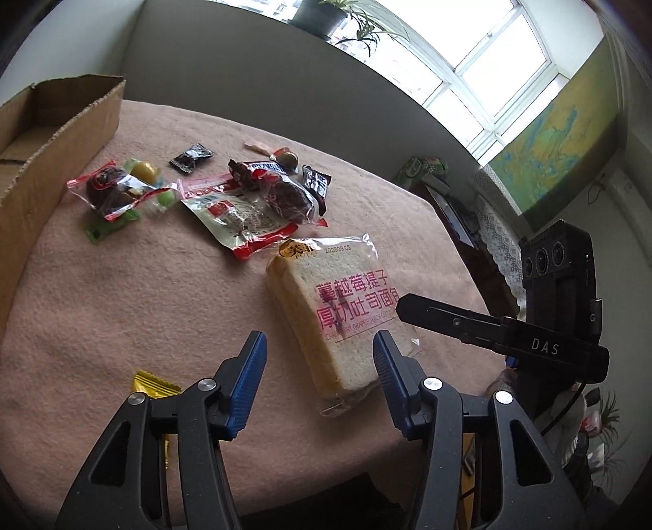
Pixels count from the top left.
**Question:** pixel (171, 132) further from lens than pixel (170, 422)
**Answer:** yes

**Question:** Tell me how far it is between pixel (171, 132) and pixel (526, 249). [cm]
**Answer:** 38.3

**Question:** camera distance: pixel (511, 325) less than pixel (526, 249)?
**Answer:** yes

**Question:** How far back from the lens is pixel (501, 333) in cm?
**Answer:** 10.2

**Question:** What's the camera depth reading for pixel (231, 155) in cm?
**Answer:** 25.1

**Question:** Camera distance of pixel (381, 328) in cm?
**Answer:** 16.2

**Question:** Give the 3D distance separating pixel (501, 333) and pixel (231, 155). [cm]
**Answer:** 29.4

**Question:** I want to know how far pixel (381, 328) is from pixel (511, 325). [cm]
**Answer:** 8.5

